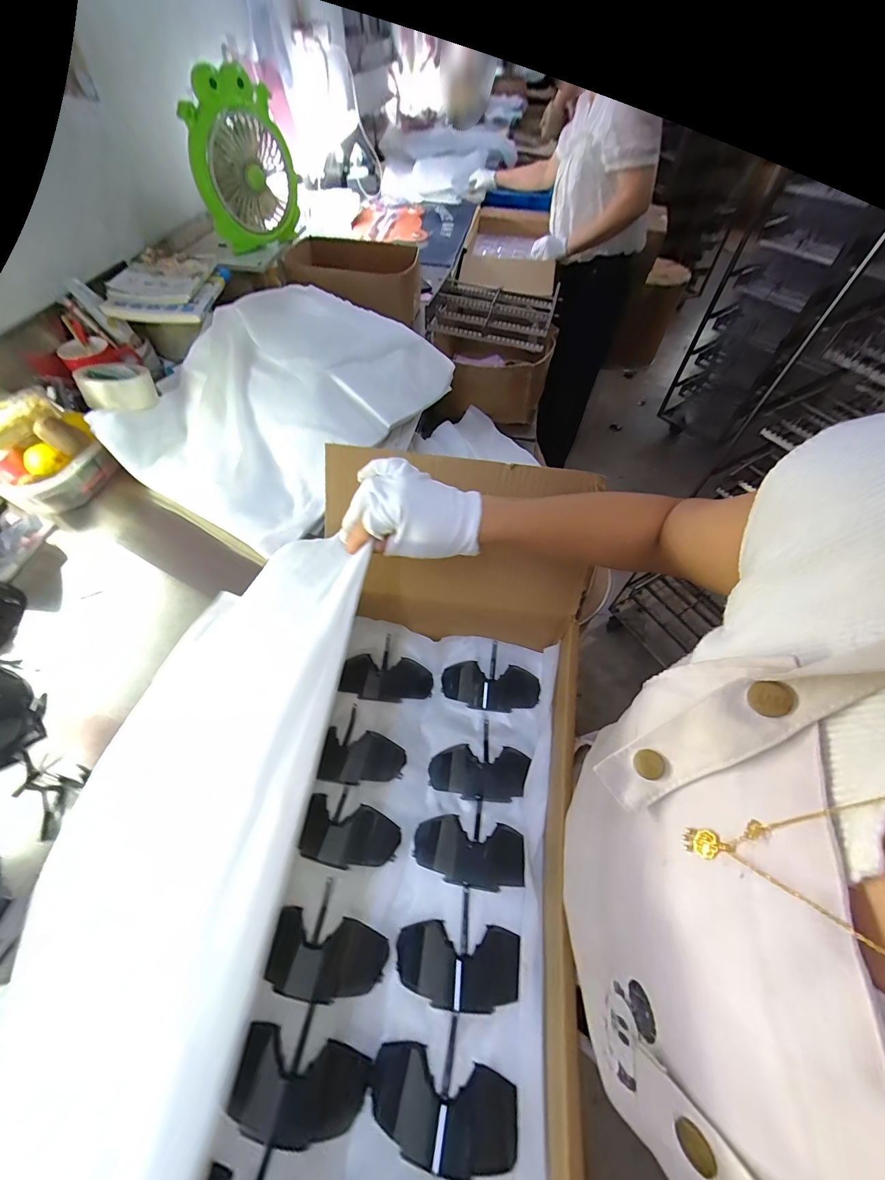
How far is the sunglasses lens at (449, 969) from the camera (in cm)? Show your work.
Opposite edges: (397, 967), (519, 967)
Actual size ≈ 11.9 cm
Size in pixels = 519 − 397 = 122 px
Focal length ≈ 400 px
Distance = focal length × actual size / size in pixels = 400 × 11.9 / 122 = 39.0 cm
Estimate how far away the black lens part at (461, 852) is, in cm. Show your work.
Opposite edges: (414, 843), (525, 864)
Actual size ≈ 12.4 cm
Size in pixels = √((525 − 414)² + (864 − 843)²) = 113 px
Distance = focal length × actual size / size in pixels = 400 × 12.4 / 113 = 43.9 cm
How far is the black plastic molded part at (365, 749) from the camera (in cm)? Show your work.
Opposite edges: (320, 758), (406, 758)
Actual size ≈ 10.5 cm
Size in pixels = 406 − 320 = 86 px
Distance = focal length × actual size / size in pixels = 400 × 10.5 / 86 = 48.8 cm
